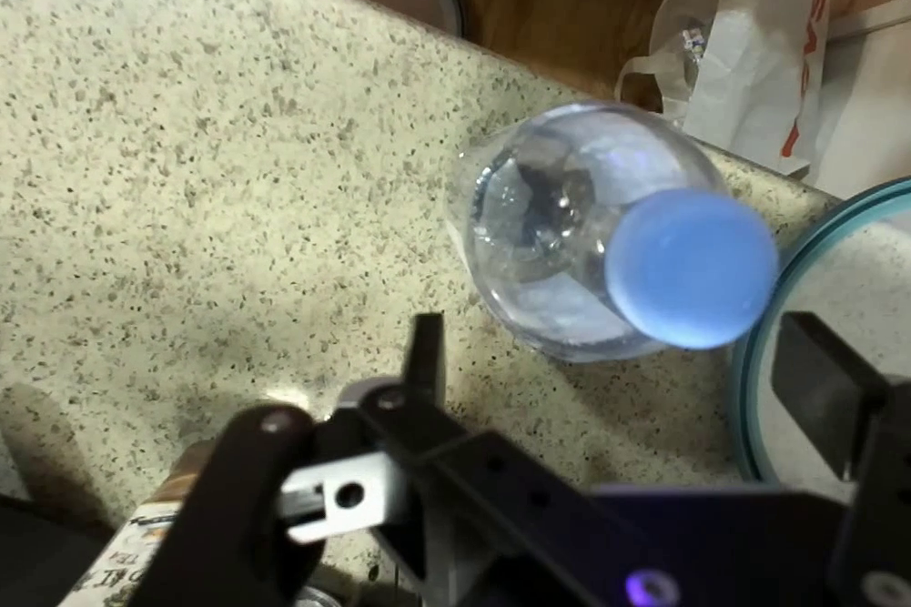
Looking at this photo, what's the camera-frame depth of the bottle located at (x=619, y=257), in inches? 5.4 inches
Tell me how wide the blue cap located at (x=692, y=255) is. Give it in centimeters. 3.3 centimeters
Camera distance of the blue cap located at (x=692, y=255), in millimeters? 130 millimeters
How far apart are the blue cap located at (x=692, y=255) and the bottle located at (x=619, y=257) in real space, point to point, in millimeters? 15 millimeters
